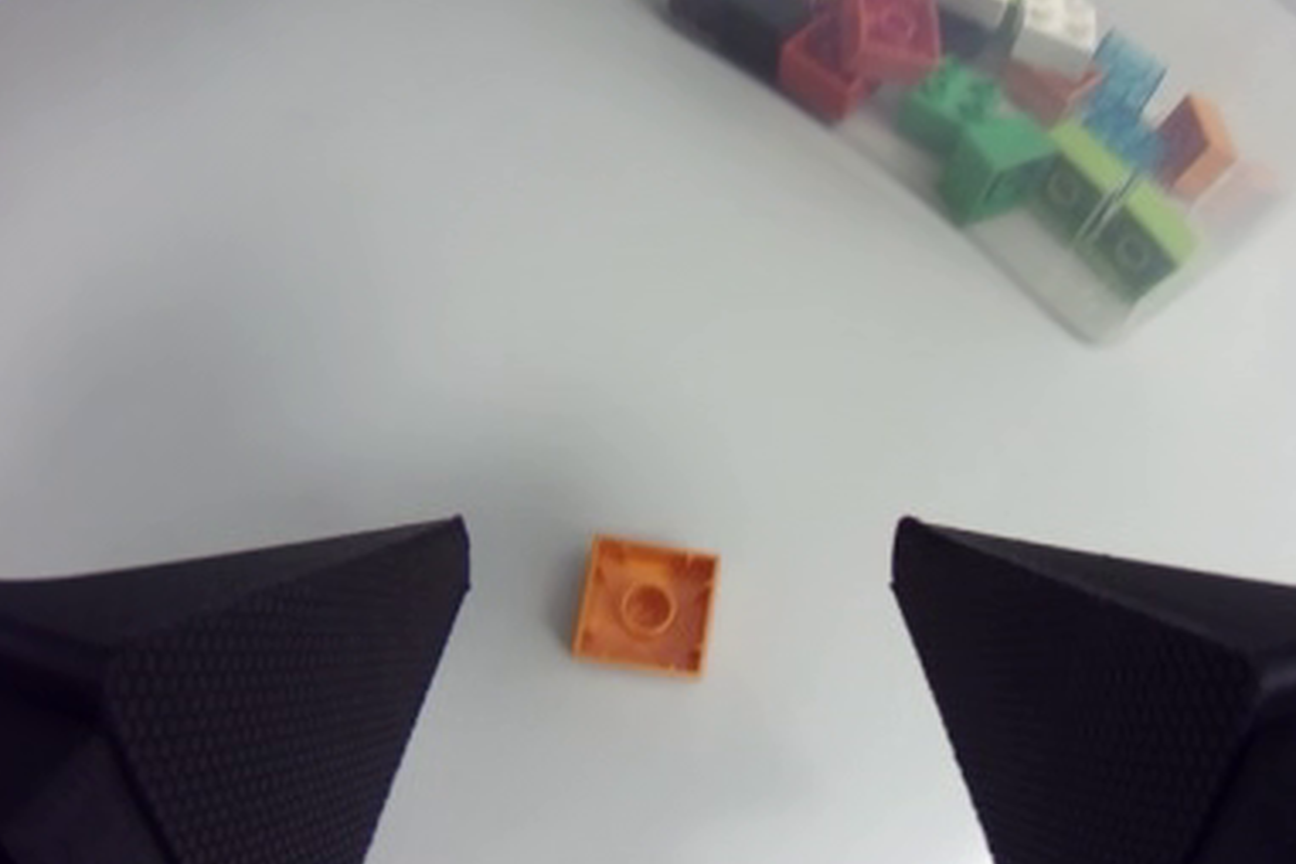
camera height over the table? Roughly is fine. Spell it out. Twenty-one centimetres.
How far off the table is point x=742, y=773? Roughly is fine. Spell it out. Zero centimetres.
